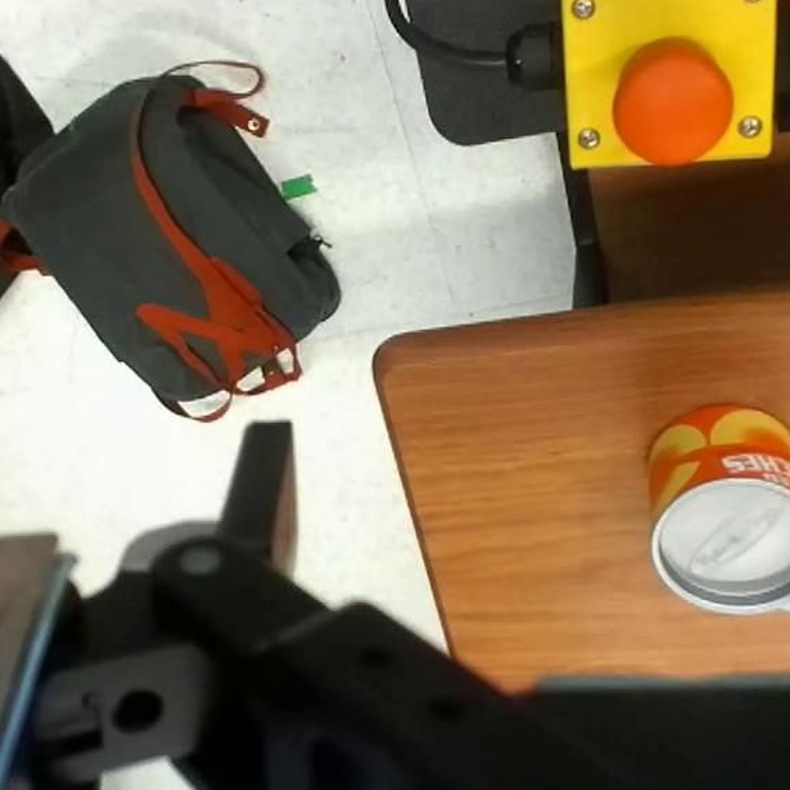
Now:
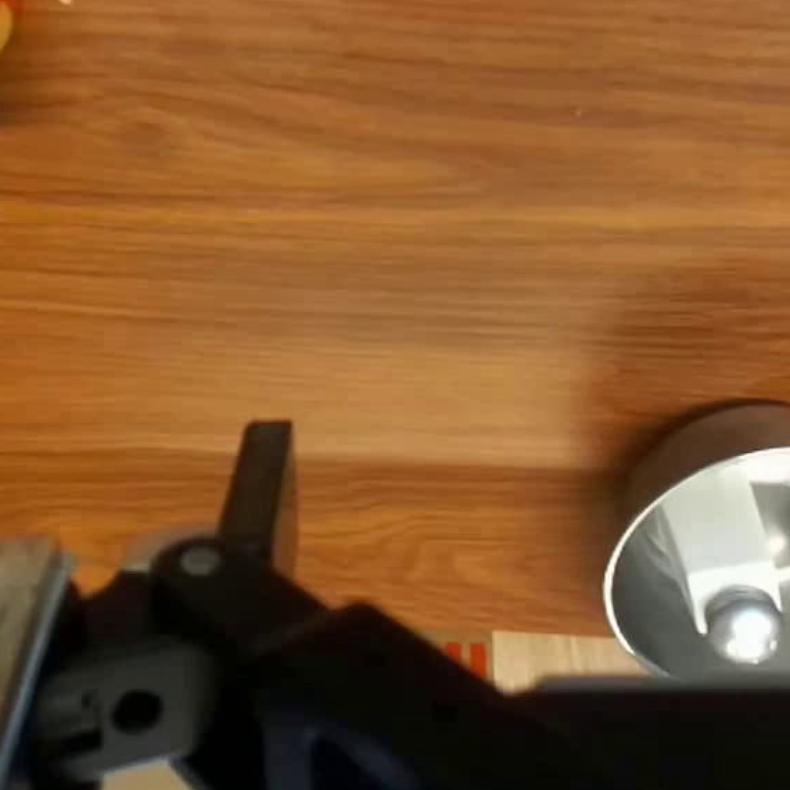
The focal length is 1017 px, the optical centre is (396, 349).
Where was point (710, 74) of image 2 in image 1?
out of view
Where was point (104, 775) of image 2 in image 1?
on the gripper
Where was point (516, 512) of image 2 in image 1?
out of view
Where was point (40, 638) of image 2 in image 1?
on the gripper
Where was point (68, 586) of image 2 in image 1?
on the gripper
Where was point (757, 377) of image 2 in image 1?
out of view
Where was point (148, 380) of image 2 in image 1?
out of view
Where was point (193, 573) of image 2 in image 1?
on the gripper
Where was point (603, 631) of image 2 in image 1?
out of view
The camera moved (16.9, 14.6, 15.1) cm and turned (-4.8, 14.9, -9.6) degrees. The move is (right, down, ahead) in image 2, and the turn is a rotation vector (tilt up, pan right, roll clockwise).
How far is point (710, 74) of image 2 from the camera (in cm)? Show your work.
In image 1: out of view, so can't triangulate
Depth by eye: about 32.2 cm
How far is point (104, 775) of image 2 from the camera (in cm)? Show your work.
In image 1: it moves with the camera, so can't triangulate
Depth by eye: about 11.5 cm
